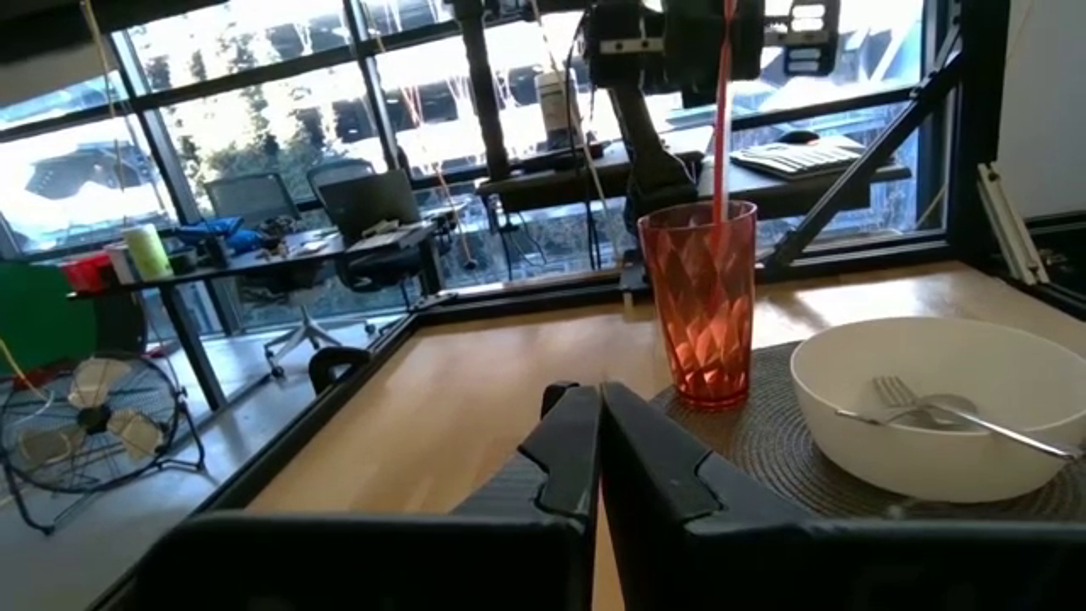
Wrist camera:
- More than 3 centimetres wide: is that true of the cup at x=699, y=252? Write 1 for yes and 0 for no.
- 1
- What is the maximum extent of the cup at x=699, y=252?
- 17.5 centimetres
